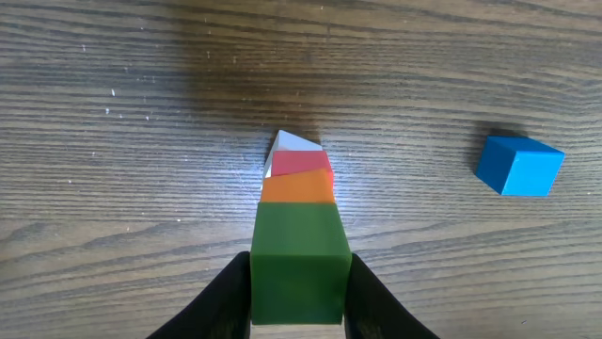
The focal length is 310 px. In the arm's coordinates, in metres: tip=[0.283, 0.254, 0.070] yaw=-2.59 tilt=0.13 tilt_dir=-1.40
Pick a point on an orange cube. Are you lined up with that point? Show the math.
Orange cube: pixel (298, 189)
Where the gripper would land: (300, 267)
Gap right in the image ≈ 0.000 m
Gap up in the image ≈ 0.019 m
Image right, in the arm's axes = (cos(yaw), sin(yaw)) = (cos(-2.59), sin(-2.59)) = (-0.852, -0.524)
Image up, in the arm's axes = (-sin(yaw), cos(yaw)) = (0.524, -0.852)
Move = gap right × image right + gap up × image up = 0.000 × (-0.852, -0.524) + 0.019 × (0.524, -0.852) = (0.010, -0.016) m
Goal = tip + move = (0.283, 0.254) + (0.010, -0.016) = (0.293, 0.238) m
Distance to move = √(0.010² + (-0.016)²) = 0.019 m
Lined up (within 0.02 m)? 0.019 < 0.02, so yes
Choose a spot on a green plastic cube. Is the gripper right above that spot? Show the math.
Green plastic cube: pixel (299, 259)
Where the gripper would land: (300, 267)
Gap right in the image ≈ -0.001 m
Gap up in the image ≈ 0.016 m
Image right, in the arm's axes = (cos(yaw), sin(yaw)) = (cos(-2.59), sin(-2.59)) = (-0.852, -0.524)
Image up, in the arm's axes = (-sin(yaw), cos(yaw)) = (0.524, -0.852)
Move = gap right × image right + gap up × image up = -0.001 × (-0.852, -0.524) + 0.016 × (0.524, -0.852) = (0.009, -0.013) m
Goal = tip + move = (0.283, 0.254) + (0.009, -0.013) = (0.292, 0.241) m
Distance to move = √(0.009² + (-0.013)²) = 0.016 m
Lined up (within 0.02 m)? 0.016 < 0.02, so yes
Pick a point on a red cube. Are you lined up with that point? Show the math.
Red cube: pixel (301, 163)
Where the gripper would land: (300, 267)
Gap right in the image ≈ 0.002 m
Gap up in the image ≈ 0.020 m
Image right, in the arm's axes = (cos(yaw), sin(yaw)) = (cos(-2.59), sin(-2.59)) = (-0.852, -0.524)
Image up, in the arm's axes = (-sin(yaw), cos(yaw)) = (0.524, -0.852)
Move = gap right × image right + gap up × image up = 0.002 × (-0.852, -0.524) + 0.020 × (0.524, -0.852) = (0.009, -0.018) m
Goal = tip + move = (0.283, 0.254) + (0.009, -0.018) = (0.292, 0.236) m
Distance to move = √(0.009² + (-0.018)²) = 0.02012 m
Lined up (within 0.02 m)? 0.02012 ≥ 0.02, so no
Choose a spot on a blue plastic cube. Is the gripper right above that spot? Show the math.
Blue plastic cube: pixel (519, 164)
Where the gripper would land: (300, 267)
Gap right in the image ≈ 0.114 m
Gap up in the image ≈ 0.014 m
Image right, in the arm's axes = (cos(yaw), sin(yaw)) = (cos(-2.59), sin(-2.59)) = (-0.852, -0.524)
Image up, in the arm's axes = (-sin(yaw), cos(yaw)) = (0.524, -0.852)
Move = gap right × image right + gap up × image up = 0.114 × (-0.852, -0.524) + 0.014 × (0.524, -0.852) = (-0.090, -0.072) m
Goal = tip + move = (0.283, 0.254) + (-0.090, -0.072) = (0.193, 0.182) m
Distance to move = √((-0.090)² + (-0.072)²) = 0.115 m
Lined up (within 0.02 m)? 0.115 ≥ 0.02, so no
